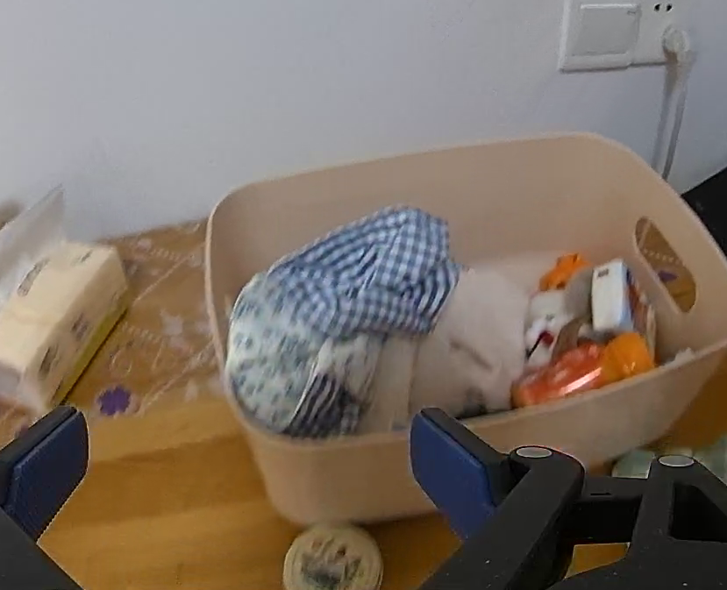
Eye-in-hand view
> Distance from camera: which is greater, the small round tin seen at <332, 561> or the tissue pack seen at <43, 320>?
The tissue pack
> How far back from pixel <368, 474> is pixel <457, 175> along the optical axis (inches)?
5.6 inches
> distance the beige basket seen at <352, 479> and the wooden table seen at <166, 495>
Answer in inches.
5.7 inches
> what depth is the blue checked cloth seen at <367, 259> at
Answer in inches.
12.9 inches
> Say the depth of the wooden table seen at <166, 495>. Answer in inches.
15.0 inches
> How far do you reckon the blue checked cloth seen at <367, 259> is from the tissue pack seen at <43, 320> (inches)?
8.8 inches
